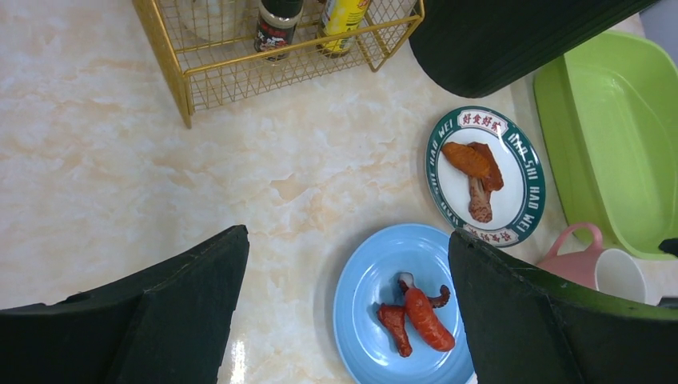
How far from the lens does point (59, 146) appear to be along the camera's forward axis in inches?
12.97

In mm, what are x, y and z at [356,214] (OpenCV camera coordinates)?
(14, 27, 416)

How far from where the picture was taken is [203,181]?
367mm

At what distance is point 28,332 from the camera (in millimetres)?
49

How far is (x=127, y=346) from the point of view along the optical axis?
0.07 m

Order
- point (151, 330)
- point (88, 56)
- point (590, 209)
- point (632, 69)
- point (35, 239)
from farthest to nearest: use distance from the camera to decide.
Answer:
point (632, 69), point (590, 209), point (88, 56), point (35, 239), point (151, 330)

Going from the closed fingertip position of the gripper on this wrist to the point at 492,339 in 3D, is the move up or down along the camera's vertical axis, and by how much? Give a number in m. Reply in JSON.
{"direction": "down", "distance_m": 0.025}

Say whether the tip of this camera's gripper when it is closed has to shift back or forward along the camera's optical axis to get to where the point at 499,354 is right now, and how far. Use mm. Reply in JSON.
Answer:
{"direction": "back", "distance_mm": 51}

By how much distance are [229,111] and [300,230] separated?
6.21 inches

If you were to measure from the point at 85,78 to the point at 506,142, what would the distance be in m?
0.53

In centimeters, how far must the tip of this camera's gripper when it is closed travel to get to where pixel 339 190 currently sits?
26.8

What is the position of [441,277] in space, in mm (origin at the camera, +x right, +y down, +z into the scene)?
(121, 106, 428)

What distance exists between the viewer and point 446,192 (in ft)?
1.50

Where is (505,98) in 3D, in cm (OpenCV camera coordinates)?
(25.7, -15.0, 54.7)

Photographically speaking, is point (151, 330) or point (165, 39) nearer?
point (151, 330)

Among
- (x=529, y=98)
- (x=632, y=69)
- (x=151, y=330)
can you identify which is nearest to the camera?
(x=151, y=330)

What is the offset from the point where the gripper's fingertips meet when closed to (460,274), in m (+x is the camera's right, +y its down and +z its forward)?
(0.045, 0.012, -0.017)

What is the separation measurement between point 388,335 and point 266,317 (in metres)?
0.14

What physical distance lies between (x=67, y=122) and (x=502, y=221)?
524 millimetres

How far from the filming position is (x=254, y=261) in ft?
1.20

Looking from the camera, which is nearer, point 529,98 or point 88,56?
point 88,56

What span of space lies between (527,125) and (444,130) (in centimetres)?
17.8

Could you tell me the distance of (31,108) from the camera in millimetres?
329

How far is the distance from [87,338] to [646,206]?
0.78 meters

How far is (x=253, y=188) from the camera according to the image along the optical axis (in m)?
0.38

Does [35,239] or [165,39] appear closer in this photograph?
[165,39]

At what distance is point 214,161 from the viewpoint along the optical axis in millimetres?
375
